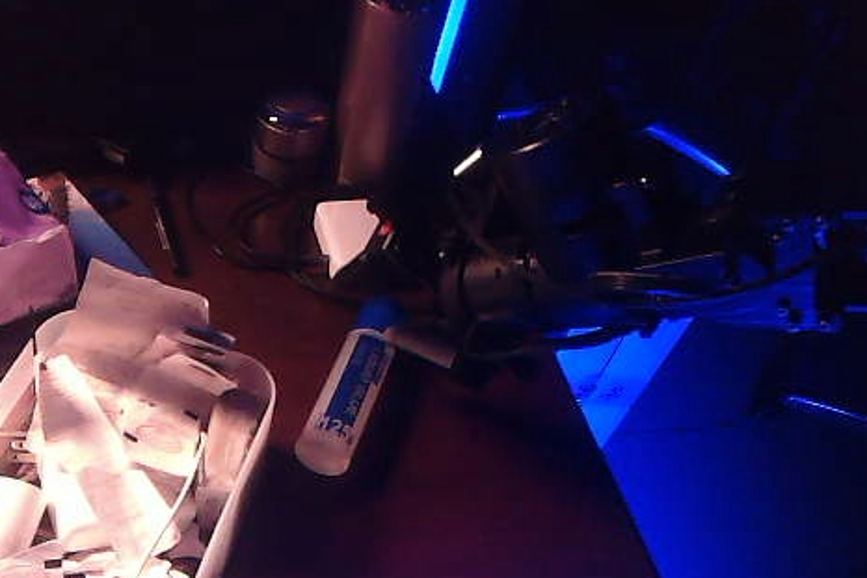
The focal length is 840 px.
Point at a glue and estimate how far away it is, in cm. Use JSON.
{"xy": [350, 402], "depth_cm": 59.8}
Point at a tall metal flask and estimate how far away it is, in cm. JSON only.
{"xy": [387, 62], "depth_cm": 66.6}
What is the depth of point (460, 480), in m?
0.59
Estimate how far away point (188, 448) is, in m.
0.49
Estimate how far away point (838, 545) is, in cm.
151.6
